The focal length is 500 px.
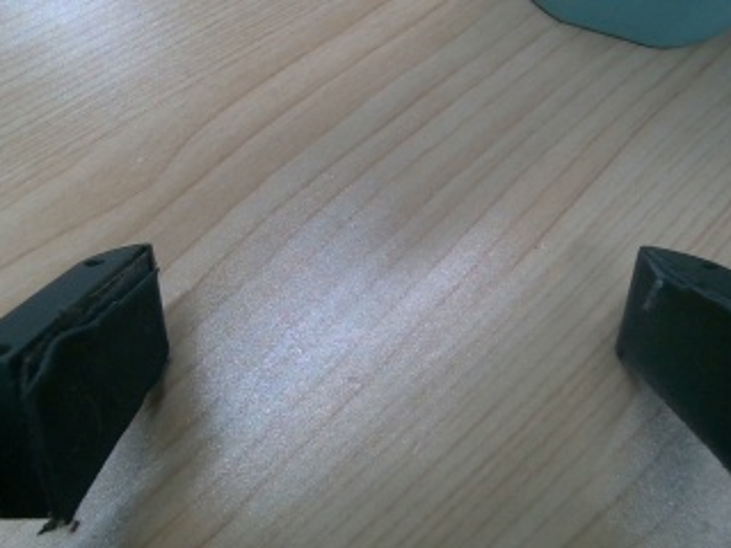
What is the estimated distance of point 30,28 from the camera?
12.9cm

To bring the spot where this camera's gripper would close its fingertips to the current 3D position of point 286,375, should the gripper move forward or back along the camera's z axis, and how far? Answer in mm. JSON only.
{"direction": "back", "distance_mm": 18}

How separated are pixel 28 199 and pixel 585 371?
12.4 centimetres

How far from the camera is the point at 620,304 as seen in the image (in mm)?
103

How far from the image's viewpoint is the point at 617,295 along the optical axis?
0.104 metres

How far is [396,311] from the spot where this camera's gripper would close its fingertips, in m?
0.012

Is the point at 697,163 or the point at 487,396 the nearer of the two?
the point at 487,396

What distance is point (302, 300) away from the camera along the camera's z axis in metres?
0.101

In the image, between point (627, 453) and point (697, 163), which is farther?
point (697, 163)

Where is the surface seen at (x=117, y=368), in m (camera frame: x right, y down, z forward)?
(-0.036, 0.014, 0.070)

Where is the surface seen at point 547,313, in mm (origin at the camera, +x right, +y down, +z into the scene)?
(37, 8, 102)

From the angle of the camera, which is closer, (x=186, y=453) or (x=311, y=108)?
(x=186, y=453)

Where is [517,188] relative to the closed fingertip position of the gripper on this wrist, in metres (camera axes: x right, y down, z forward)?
(0.026, -0.026, 0.001)

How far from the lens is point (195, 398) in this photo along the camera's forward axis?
93mm

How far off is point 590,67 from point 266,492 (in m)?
0.127

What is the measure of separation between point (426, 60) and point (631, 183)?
0.059 metres

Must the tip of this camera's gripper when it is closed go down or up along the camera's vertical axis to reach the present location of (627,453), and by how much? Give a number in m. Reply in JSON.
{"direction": "down", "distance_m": 0.027}

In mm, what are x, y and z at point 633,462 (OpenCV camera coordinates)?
(49, 35, 91)

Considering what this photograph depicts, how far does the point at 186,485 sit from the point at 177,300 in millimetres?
36

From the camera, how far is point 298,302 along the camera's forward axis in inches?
3.98

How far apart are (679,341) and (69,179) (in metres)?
0.123

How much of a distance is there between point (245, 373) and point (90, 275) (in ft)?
0.115

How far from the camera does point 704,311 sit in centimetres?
6.4

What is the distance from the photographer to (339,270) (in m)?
0.104

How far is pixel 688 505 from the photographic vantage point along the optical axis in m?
0.088
